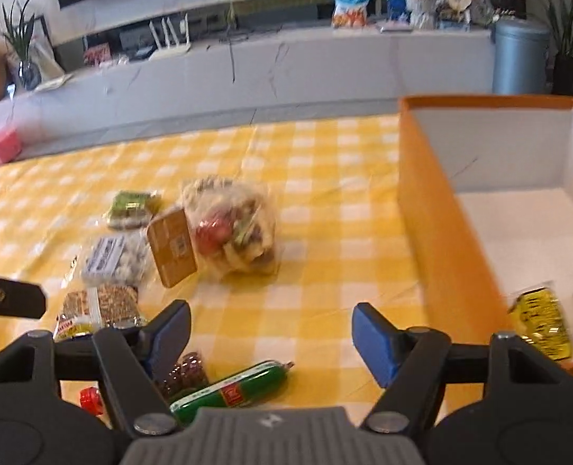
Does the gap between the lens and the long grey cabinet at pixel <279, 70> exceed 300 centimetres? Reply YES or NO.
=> NO
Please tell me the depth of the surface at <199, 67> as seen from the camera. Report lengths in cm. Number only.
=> 162
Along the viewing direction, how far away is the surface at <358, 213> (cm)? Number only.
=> 41
